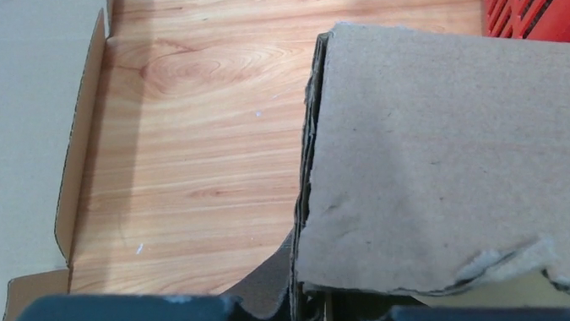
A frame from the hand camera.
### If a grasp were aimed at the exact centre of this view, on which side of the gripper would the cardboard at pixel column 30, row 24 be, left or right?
Left.

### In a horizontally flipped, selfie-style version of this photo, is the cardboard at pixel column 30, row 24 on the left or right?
Right.

